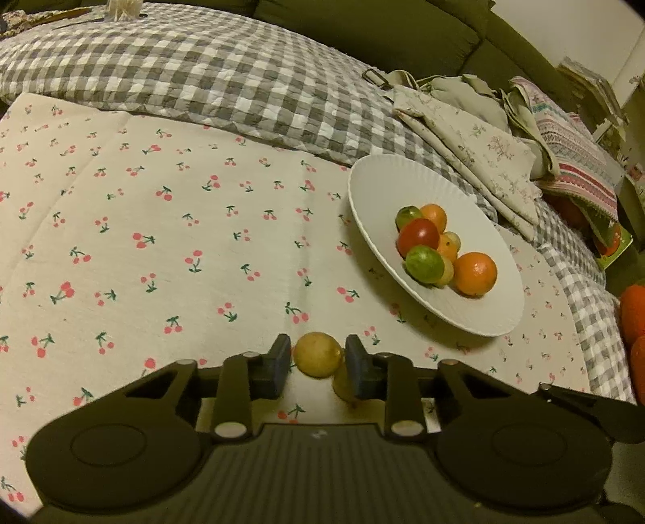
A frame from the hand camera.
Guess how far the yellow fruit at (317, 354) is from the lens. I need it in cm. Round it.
16 cm
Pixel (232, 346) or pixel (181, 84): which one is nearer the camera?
pixel (232, 346)
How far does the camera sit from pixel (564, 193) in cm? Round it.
47 cm
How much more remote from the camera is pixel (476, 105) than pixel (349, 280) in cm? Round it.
28 cm
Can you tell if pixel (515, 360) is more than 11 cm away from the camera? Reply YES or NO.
YES
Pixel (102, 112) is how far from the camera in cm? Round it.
23 cm
